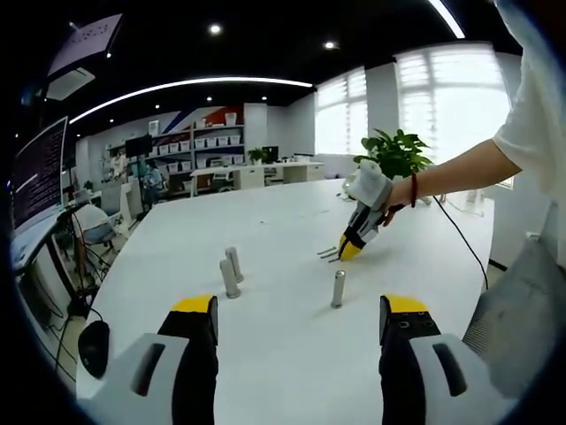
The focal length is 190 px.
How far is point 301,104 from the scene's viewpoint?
4.60 m

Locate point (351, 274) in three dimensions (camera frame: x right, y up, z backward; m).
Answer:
(0.105, -0.112, -0.332)

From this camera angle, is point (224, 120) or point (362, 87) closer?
point (362, 87)

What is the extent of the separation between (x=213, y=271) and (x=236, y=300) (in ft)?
0.34

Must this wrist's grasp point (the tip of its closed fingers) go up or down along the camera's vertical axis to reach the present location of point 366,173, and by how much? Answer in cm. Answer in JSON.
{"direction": "up", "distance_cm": 12.7}

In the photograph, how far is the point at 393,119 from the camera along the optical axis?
2.35 meters

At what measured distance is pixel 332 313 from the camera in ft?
0.80

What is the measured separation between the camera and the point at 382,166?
0.80 m

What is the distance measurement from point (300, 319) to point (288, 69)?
4.74 metres

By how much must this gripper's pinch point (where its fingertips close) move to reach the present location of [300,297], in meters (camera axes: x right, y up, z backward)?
(0.004, -0.072, -0.167)

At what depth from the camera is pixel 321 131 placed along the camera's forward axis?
4.13 m

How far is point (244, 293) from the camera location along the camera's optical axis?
28.7 cm

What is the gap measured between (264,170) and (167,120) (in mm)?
3331

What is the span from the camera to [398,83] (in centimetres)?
203.5

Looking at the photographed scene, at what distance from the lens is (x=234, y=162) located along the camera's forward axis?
4.84m

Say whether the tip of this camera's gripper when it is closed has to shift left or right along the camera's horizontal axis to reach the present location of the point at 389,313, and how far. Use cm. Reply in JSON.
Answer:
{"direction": "right", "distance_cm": 4.5}

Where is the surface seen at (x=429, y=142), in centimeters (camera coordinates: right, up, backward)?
(179.6, 97.9, -191.4)

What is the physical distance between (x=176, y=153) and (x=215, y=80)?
2.24 metres

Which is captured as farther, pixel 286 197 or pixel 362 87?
pixel 362 87

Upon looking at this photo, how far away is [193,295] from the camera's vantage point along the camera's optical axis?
26.9 centimetres

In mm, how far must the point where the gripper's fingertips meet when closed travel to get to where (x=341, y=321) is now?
156

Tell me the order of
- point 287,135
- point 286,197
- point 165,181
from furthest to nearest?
point 287,135 > point 165,181 > point 286,197

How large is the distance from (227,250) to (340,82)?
167.77 inches

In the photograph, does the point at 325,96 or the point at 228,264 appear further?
the point at 325,96

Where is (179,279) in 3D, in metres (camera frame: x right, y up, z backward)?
(-0.231, -0.125, -0.303)

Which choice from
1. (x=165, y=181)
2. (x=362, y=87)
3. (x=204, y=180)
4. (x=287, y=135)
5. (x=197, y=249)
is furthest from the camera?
(x=287, y=135)

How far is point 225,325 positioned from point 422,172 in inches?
16.06
